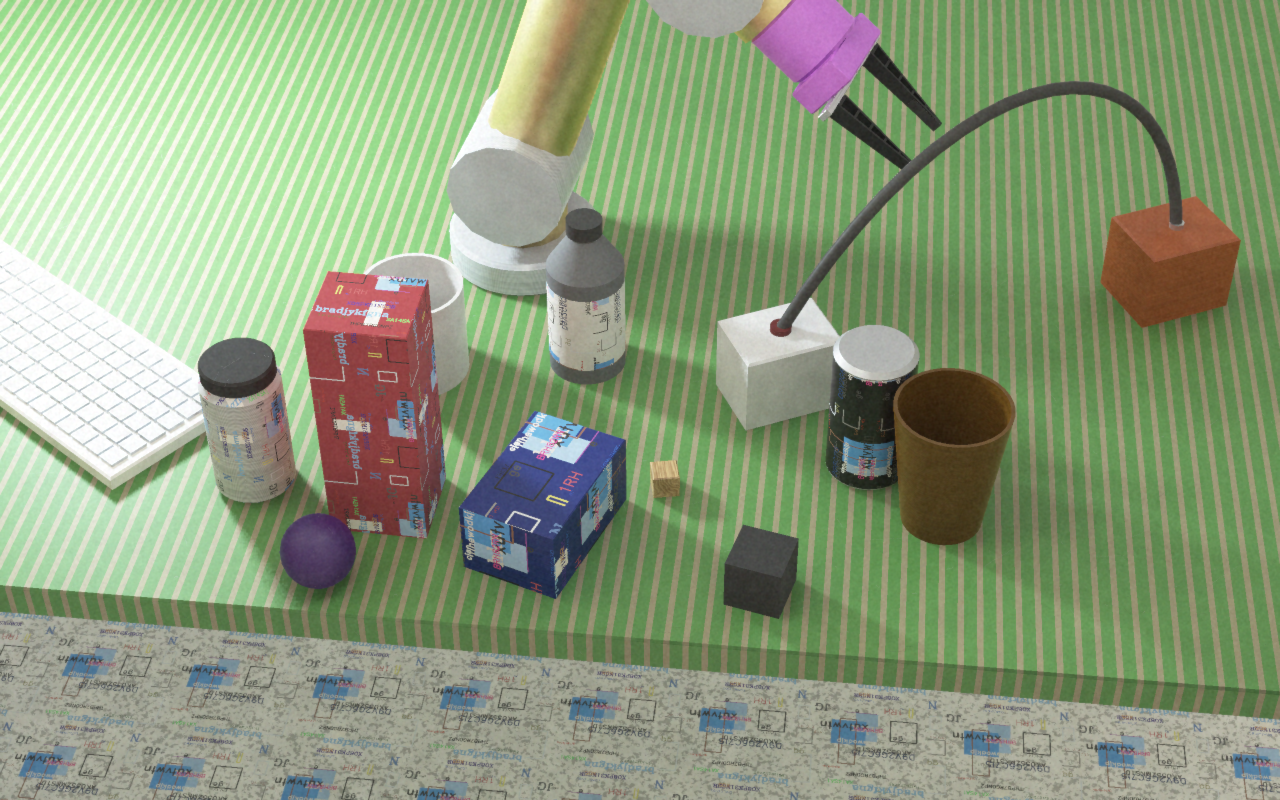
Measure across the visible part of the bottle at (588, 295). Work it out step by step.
True span ≈ 6.3 cm
Edge pixels: (547, 297), (624, 295)
Apparent span = √((624 − 547)² + (297 − 295)²) = 77 px
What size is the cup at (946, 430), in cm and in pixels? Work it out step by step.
True span ≈ 13.3 cm
Edge pixels: (914, 535), (966, 370)
Apparent span = √((966 − 914)² + (535 − 370)²) = 173 px
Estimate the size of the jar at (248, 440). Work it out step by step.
True span ≈ 13.3 cm
Edge pixels: (232, 338), (259, 501)
Apparent span = √((259 − 232)² + (501 − 338)²) = 165 px
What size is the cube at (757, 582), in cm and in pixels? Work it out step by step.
True span ≈ 6.2 cm
Edge pixels: (750, 611), (770, 531)
Apparent span = √((770 − 750)² + (611 − 531)²) = 82 px
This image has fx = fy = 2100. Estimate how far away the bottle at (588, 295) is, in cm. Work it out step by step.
Distance = focal length × true span / apparent span = 2100 × 6.3 / 77 = 171.8 cm
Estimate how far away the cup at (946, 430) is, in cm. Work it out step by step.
Distance = focal length × true span / apparent span = 2100 × 13.3 / 173 = 161.4 cm
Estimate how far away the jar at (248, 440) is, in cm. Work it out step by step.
Distance = focal length × true span / apparent span = 2100 × 13.3 / 165 = 169.3 cm
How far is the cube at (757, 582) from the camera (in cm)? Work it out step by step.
Distance = focal length × true span / apparent span = 2100 × 6.2 / 82 = 158.8 cm
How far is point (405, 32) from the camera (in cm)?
220.2
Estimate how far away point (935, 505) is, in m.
1.591
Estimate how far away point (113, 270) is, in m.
1.894
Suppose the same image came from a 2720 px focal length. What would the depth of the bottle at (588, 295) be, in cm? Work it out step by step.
Distance = focal length × true span / apparent span = 2720 × 6.3 / 77 = 222.5 cm
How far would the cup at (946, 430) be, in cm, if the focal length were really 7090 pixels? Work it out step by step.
Distance = focal length × true span / apparent span = 7090 × 13.3 / 173 = 545.1 cm
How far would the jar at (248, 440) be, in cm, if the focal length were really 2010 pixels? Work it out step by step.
Distance = focal length × true span / apparent span = 2010 × 13.3 / 165 = 162.0 cm
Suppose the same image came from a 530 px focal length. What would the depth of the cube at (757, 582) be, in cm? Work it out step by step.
Distance = focal length × true span / apparent span = 530 × 6.2 / 82 = 40.1 cm
